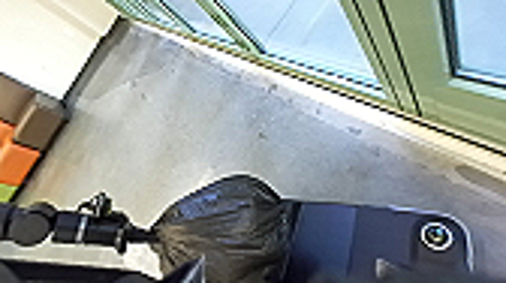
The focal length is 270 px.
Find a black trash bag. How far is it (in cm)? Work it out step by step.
Pixel: (224, 224)
Edges: (155, 228), (290, 228)
Span in the image = 290 - 155 = 135 px
Physical span ≈ 30.7 cm
Distance from the camera = focal length · physical span / span in the image = 270 · 30.7 / 135 = 61.4 cm
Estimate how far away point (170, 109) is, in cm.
197.8
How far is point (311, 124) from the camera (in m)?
1.166
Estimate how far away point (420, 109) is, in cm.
89.1
